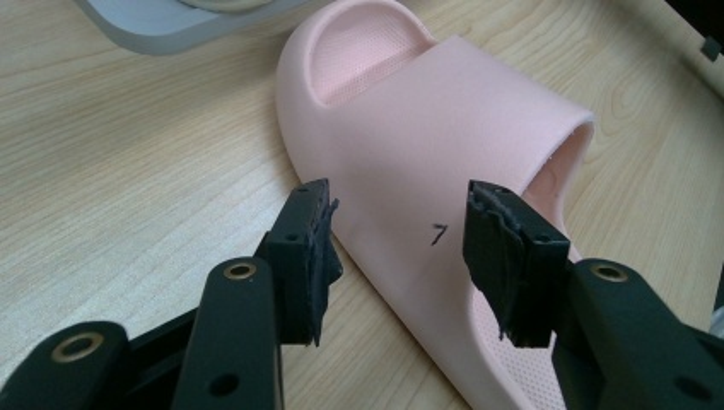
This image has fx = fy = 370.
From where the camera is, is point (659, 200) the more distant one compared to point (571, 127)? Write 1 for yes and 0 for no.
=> 1
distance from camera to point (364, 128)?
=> 14.8 cm
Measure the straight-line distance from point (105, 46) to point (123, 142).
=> 5.2 cm
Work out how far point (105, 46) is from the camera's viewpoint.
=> 17.1 cm
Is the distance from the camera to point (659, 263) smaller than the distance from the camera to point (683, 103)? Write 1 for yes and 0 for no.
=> 1
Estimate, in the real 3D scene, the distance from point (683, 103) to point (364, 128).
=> 38.0 cm
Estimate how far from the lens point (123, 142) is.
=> 15.7 cm
